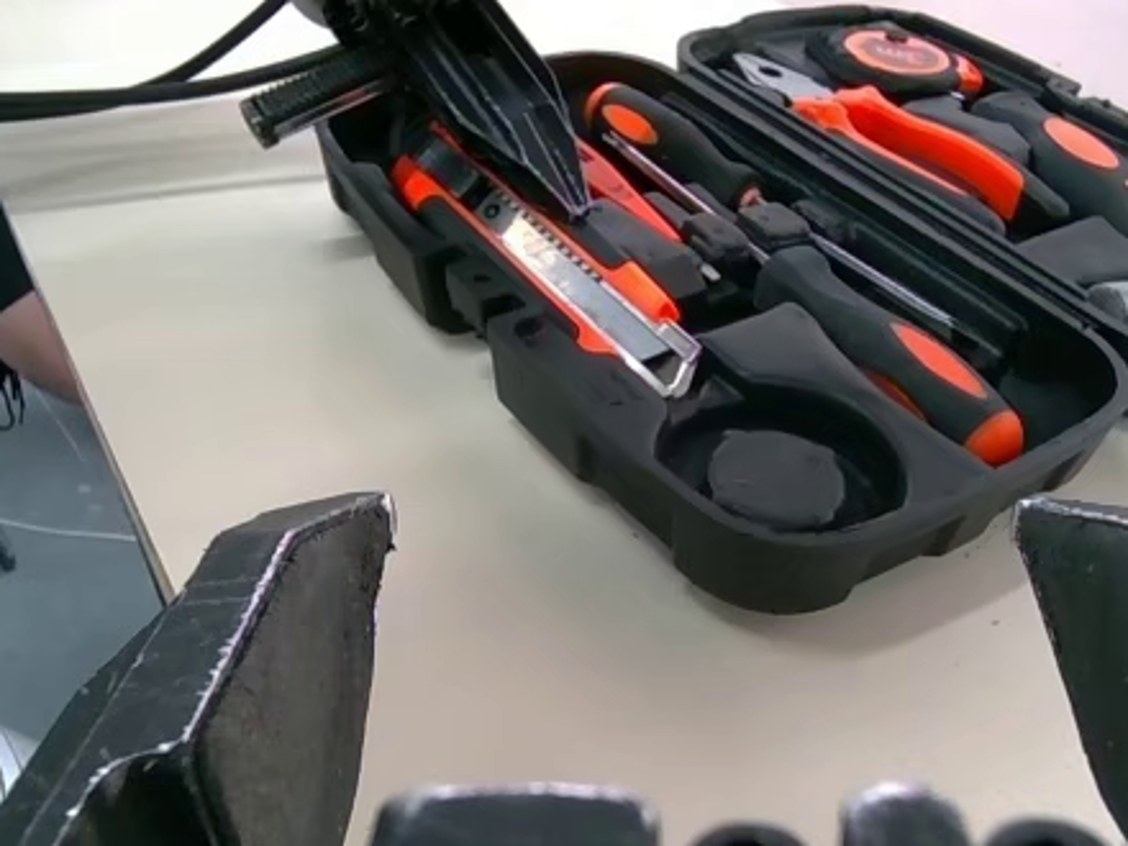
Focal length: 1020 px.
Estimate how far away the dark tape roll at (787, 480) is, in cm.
24.0
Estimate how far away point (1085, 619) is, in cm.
9.0
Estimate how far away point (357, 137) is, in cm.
32.3
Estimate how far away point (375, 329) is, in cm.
29.2
